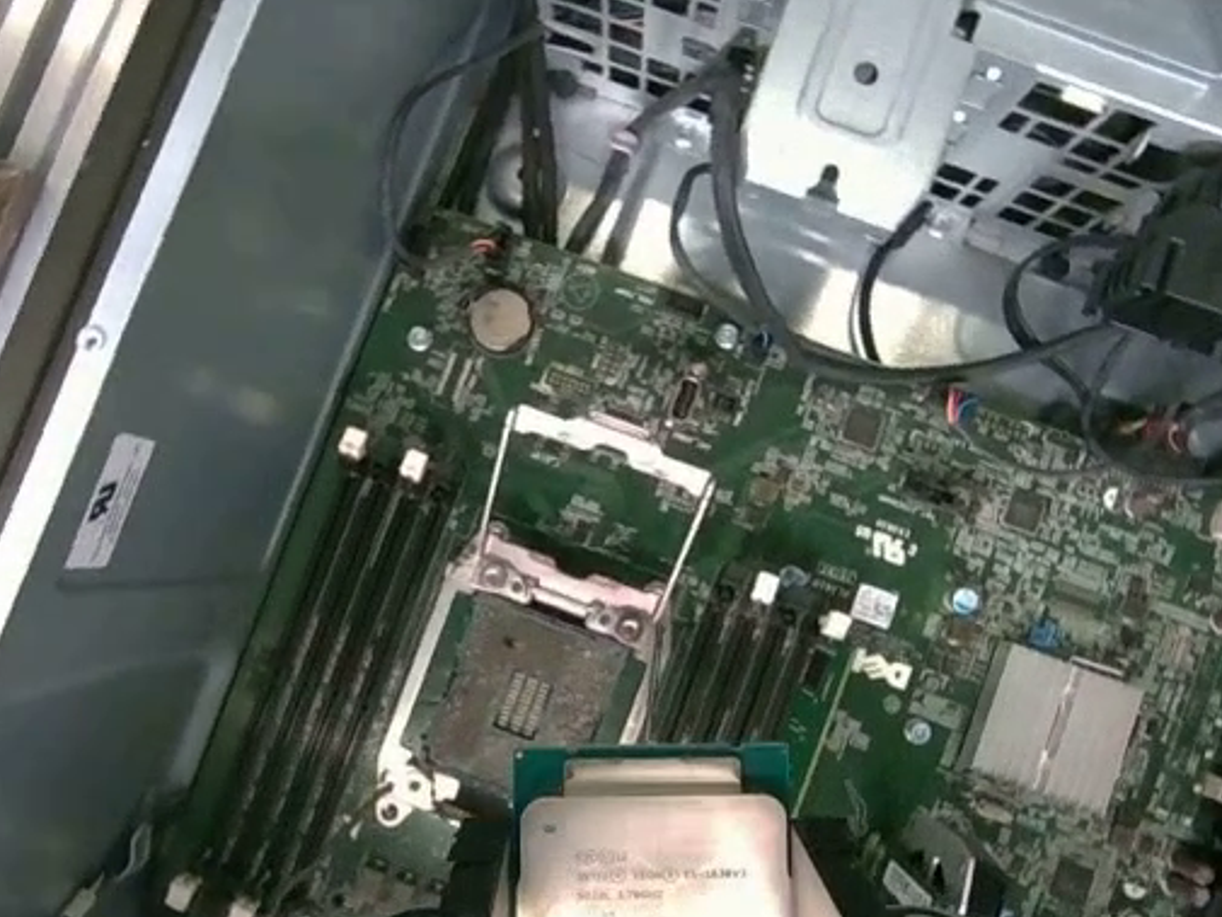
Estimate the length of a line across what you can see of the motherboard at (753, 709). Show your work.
Physical span ≈ 30.0 cm
Opposite edges: (283, 550), (1175, 852)
Span in pixels = √((1175 − 283)² + (852 − 550)²) = 942 px
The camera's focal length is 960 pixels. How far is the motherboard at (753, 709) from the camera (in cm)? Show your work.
Distance = focal length × physical span ÷ span in pixels = 960 × 30.0 ÷ 942 = 30.6 cm
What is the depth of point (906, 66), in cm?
23.7
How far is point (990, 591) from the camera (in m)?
0.307
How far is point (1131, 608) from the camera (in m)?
0.305
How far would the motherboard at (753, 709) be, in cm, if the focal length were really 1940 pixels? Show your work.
Distance = focal length × physical span ÷ span in pixels = 1940 × 30.0 ÷ 942 = 61.8 cm
